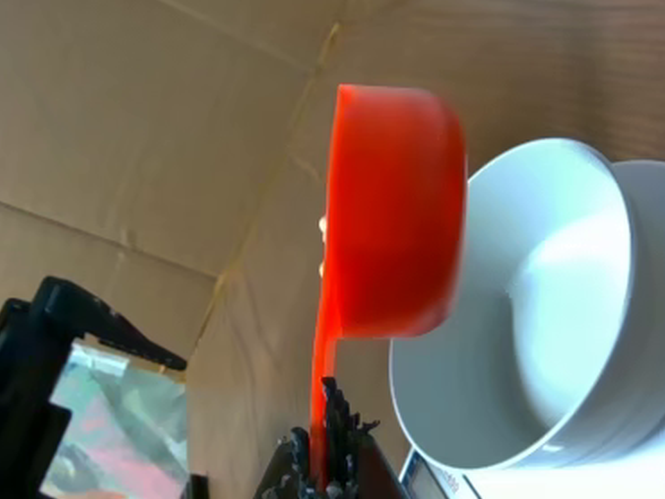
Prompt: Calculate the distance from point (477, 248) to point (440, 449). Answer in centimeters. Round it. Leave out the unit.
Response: 9

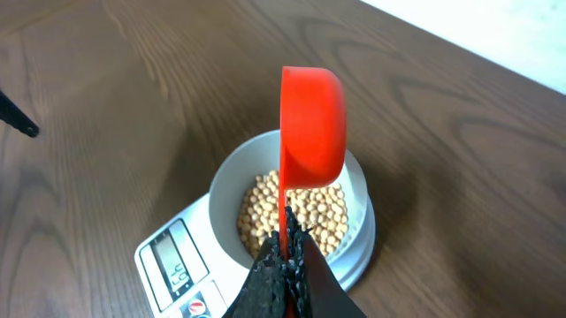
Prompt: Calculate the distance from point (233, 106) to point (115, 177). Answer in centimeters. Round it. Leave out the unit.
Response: 18

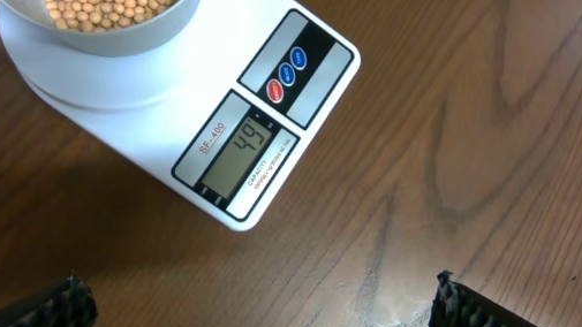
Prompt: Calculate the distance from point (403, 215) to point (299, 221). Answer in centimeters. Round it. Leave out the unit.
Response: 7

